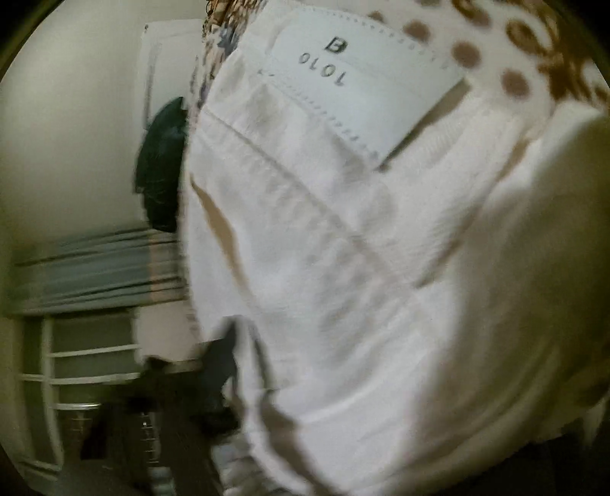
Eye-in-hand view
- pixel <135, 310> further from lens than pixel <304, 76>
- yes
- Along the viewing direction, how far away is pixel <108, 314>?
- approximately 1.65 m
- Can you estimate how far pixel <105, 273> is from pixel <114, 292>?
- approximately 0.21 m
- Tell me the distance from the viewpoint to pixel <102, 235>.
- approximately 1.73 m
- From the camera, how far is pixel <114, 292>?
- approximately 1.64 m
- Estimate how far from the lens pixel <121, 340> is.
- approximately 1.63 m
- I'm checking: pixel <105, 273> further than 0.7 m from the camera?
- yes
